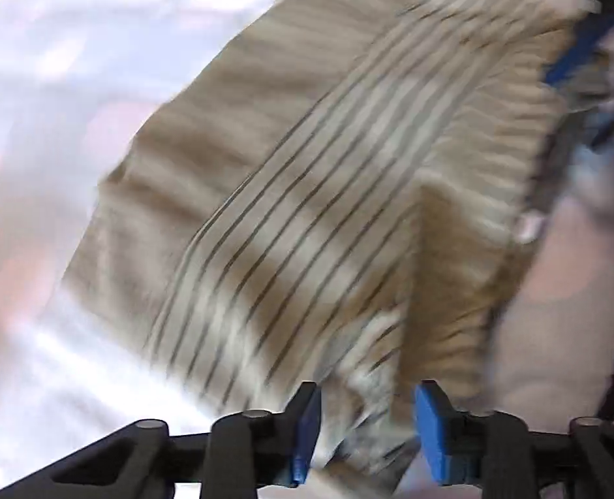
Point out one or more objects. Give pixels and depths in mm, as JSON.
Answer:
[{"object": "white bed sheet", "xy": [10, 36], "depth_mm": 515}]

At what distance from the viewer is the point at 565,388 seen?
0.21m

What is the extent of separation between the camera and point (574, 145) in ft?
0.83

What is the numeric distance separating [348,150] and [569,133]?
131 mm

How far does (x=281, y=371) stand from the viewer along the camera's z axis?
202 millimetres

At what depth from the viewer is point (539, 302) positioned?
0.753 ft

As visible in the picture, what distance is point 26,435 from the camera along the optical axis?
0.27 metres

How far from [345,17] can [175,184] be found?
5.89 inches

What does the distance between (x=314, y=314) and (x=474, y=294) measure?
0.08m

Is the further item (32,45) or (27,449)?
(32,45)

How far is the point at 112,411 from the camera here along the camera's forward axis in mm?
264

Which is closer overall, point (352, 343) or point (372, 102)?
point (352, 343)

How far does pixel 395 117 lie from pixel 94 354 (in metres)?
0.23

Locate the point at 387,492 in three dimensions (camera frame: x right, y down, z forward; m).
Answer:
(0.034, 0.108, 0.195)

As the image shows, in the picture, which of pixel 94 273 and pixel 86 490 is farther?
pixel 94 273

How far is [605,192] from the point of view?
24.3cm

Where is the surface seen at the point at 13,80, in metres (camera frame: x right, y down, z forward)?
(-0.336, -0.191, 0.453)

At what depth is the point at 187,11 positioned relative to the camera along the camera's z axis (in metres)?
0.41
